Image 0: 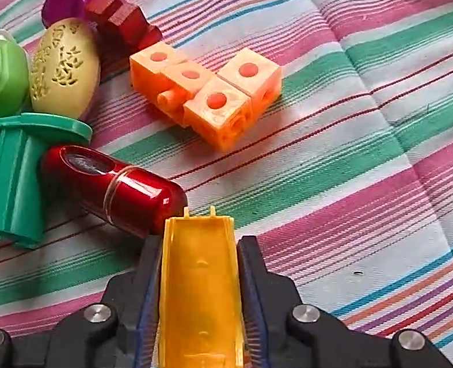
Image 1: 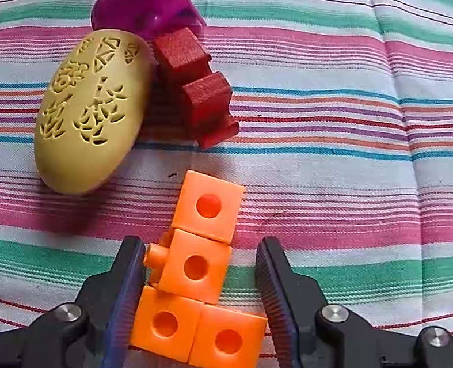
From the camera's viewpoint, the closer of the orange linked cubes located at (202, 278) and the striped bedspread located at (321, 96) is the orange linked cubes.
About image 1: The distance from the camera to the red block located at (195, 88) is 117 millimeters.
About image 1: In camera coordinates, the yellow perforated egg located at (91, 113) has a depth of 117 millimeters.
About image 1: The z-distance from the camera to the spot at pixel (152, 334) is 100 millimeters.
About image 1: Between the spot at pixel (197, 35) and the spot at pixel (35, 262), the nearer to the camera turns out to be the spot at pixel (35, 262).
